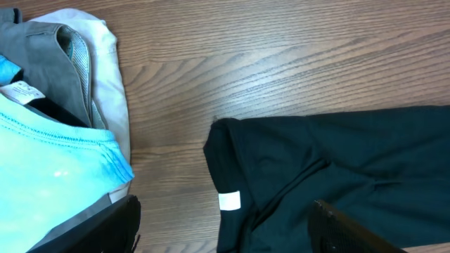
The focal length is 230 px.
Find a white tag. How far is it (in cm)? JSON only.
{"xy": [228, 199], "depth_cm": 34.1}
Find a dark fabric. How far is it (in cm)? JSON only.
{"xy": [363, 160], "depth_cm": 34.3}
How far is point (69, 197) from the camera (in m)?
0.234
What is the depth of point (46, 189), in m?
0.221
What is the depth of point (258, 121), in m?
0.345
